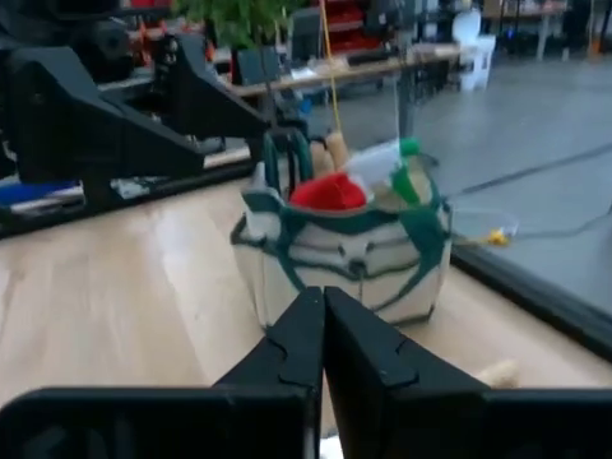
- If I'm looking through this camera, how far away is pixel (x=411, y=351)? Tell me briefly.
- Roughly 70 millimeters from the viewpoint.
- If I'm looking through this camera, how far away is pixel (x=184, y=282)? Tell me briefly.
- Roughly 499 millimeters from the viewpoint.
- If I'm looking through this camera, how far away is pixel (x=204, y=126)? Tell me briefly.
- Roughly 250 millimeters from the viewpoint.
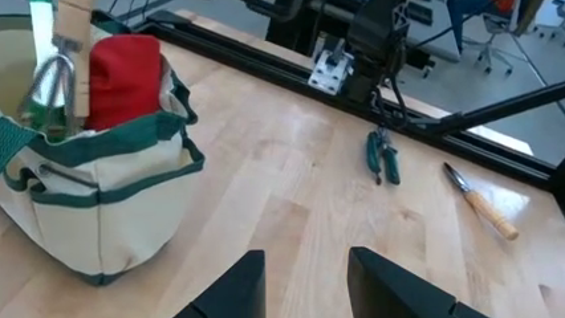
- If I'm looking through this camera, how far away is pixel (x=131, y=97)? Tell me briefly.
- Roughly 311 millimeters from the viewpoint.
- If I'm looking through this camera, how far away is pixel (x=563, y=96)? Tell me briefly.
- Roughly 653 millimeters from the viewpoint.
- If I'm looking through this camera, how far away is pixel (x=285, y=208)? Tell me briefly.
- Roughly 473 millimeters from the viewpoint.
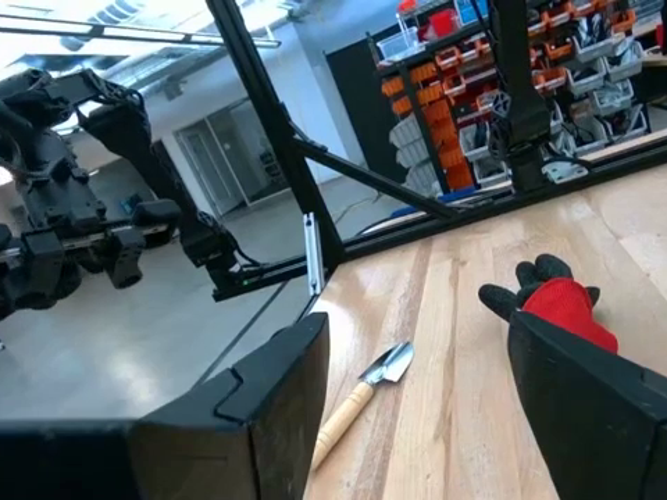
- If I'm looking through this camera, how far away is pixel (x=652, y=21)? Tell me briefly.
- Roughly 1886 millimeters from the viewpoint.
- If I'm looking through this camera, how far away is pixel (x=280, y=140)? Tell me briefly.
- Roughly 768 millimeters from the viewpoint.
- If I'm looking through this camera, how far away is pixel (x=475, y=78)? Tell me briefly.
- Roughly 2249 millimeters from the viewpoint.
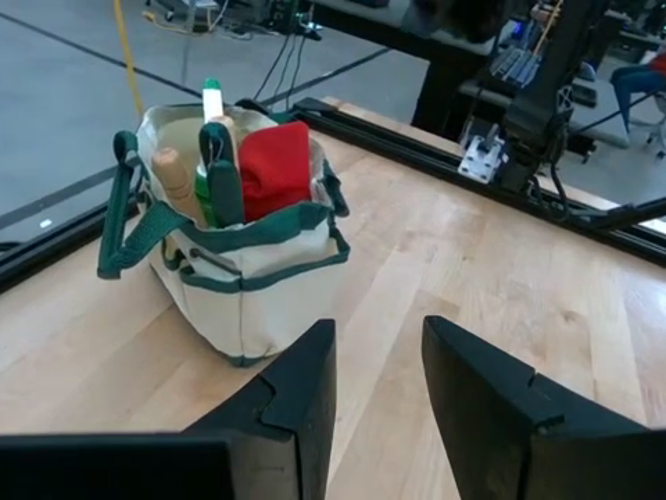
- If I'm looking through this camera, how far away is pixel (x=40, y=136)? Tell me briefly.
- Roughly 2174 millimeters from the viewpoint.
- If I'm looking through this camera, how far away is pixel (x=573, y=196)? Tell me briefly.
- Roughly 743 millimeters from the viewpoint.
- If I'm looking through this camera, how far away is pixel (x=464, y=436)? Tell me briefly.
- Roughly 80 millimeters from the viewpoint.
